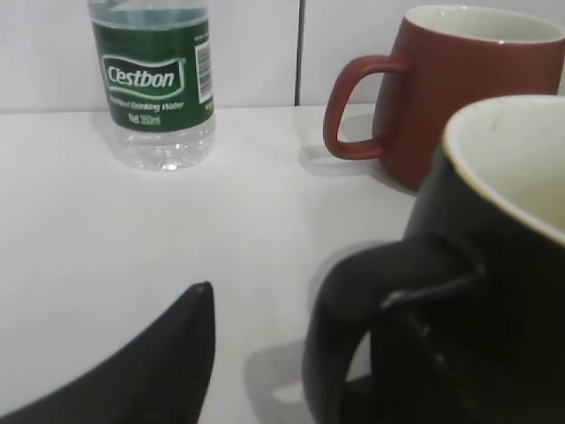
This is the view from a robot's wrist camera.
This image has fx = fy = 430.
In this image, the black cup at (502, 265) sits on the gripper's right.
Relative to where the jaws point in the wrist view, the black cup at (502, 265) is 3.1 centimetres up.
